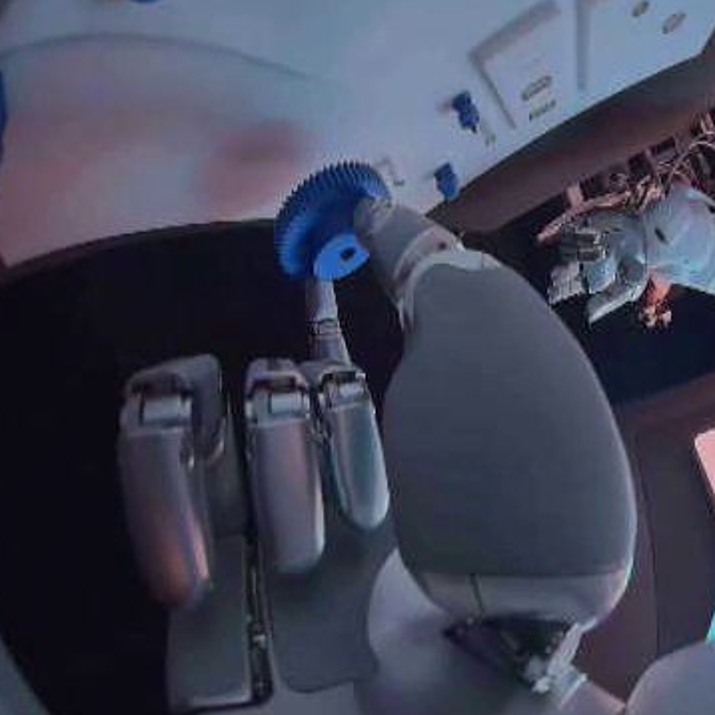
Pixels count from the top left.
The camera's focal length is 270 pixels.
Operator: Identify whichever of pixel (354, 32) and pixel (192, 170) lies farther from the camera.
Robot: pixel (192, 170)
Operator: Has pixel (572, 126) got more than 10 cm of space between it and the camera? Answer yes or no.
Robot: Yes.
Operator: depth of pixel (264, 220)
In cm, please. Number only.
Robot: 18.9
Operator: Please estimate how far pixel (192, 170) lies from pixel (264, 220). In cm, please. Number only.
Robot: 8.0
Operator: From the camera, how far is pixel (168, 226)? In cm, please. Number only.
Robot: 13.8
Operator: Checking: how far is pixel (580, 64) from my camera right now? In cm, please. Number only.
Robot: 9.7
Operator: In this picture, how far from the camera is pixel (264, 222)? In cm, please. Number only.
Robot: 19.0
